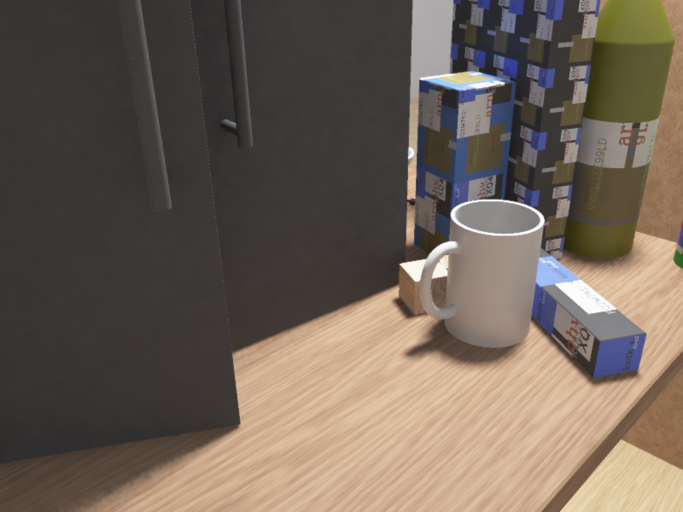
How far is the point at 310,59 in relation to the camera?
1.661ft

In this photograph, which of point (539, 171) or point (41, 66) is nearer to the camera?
point (41, 66)

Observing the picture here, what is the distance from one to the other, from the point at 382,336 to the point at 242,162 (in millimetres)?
207

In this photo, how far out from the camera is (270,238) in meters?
0.545

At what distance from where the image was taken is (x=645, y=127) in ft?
2.133

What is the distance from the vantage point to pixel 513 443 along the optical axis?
45.9 centimetres

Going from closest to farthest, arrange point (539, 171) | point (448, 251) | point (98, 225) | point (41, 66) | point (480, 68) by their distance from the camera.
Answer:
point (41, 66)
point (98, 225)
point (448, 251)
point (539, 171)
point (480, 68)

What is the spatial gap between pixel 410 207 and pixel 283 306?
0.334 meters

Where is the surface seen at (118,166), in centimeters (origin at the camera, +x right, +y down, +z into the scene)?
(-13.2, -5.3, 37.5)

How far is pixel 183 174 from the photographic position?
1.265 ft

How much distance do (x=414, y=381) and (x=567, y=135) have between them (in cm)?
31.0

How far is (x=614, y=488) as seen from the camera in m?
1.204

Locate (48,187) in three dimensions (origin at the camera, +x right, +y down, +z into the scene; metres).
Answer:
(-0.172, -0.040, 0.372)

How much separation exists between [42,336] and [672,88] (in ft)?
3.304

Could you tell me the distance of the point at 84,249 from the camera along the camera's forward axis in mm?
393

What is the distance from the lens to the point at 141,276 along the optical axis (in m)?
0.409

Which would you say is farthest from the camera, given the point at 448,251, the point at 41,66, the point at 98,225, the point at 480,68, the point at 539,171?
the point at 480,68

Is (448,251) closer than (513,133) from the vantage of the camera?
Yes

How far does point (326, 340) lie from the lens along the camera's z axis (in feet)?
1.908

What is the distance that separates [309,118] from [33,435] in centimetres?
31.7

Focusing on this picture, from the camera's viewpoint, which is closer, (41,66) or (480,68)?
(41,66)

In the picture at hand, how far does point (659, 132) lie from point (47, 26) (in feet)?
3.297

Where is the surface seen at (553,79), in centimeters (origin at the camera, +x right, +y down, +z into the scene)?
(20.6, -17.1, 61.3)
